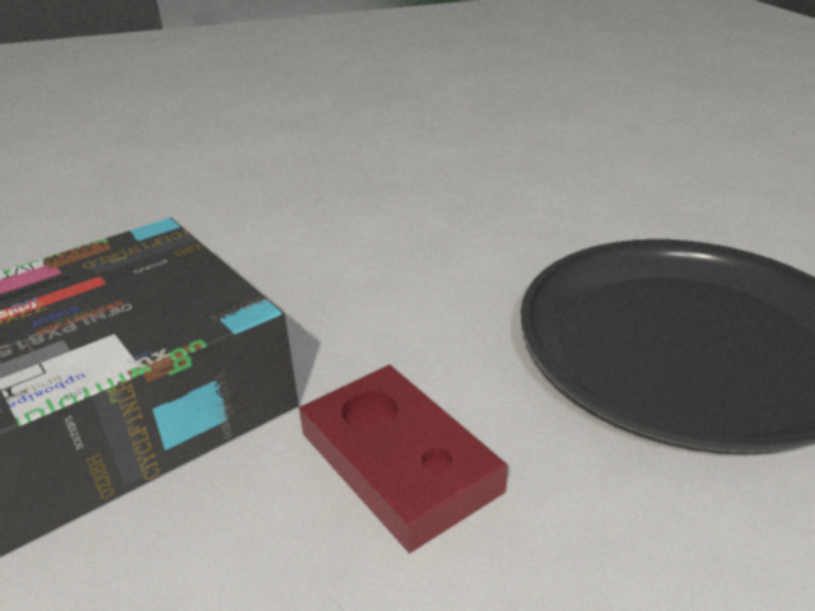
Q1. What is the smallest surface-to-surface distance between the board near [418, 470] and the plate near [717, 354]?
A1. 4.5 cm

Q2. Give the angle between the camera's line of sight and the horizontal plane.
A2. 34 degrees

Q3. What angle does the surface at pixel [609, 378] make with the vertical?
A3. 90 degrees

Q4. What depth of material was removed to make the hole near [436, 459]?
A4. 0.5 cm

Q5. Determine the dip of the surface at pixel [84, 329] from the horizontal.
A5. 0 degrees

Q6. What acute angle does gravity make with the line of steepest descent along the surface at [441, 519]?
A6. 0 degrees

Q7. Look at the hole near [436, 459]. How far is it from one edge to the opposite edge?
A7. 1.1 cm

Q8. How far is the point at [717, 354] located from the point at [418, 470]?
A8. 15.4 cm

